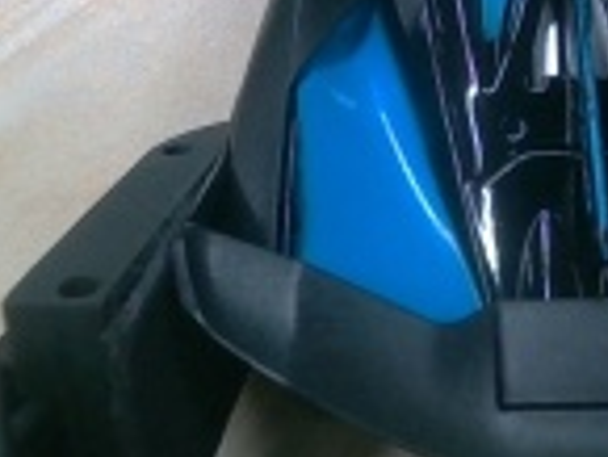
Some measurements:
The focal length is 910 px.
Relative to the surface at (106, 228), how far back does the surface at (194, 115) sit? I need it in millimeters.
45 mm

dist the surface at (559, 362) to the surface at (379, 396)? I need it in millimeters.
13 mm

How far is the surface at (194, 115) away from the surface at (18, 400)? I need it in millimeters.
58 mm

How far does the surface at (18, 400) lie from the point of view of this shot? I need it in millimeters.
69 mm

What depth does the camera see the surface at (526, 123) at? I need it in millimeters.
75 mm

How far are the surface at (106, 228) and the surface at (505, 6) from each other? I need it in millimeters.
38 mm

